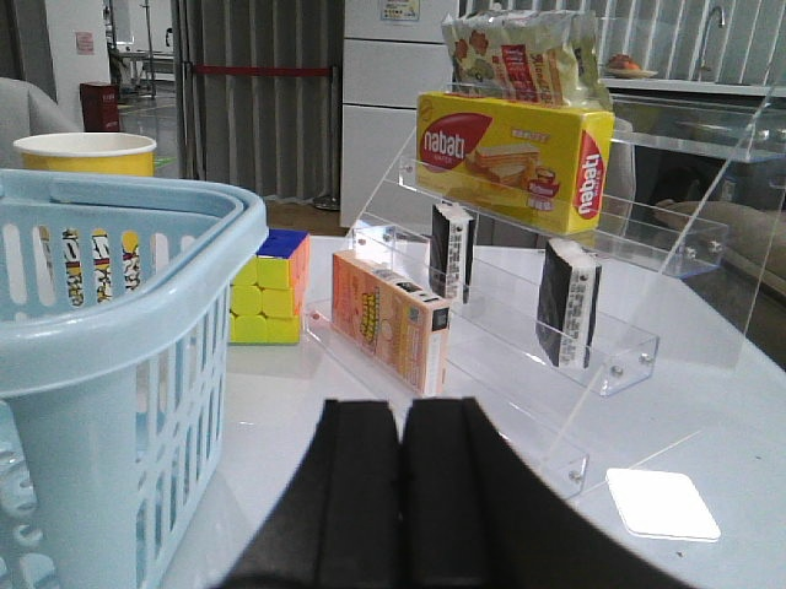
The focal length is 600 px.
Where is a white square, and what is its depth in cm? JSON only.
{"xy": [663, 503], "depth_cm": 40.4}
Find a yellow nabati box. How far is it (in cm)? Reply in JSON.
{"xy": [516, 152], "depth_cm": 48.7}
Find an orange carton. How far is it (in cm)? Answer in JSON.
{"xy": [391, 319], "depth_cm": 51.5}
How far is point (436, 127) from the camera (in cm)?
56.3
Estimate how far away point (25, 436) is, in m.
0.205
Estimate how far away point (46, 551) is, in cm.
23.8
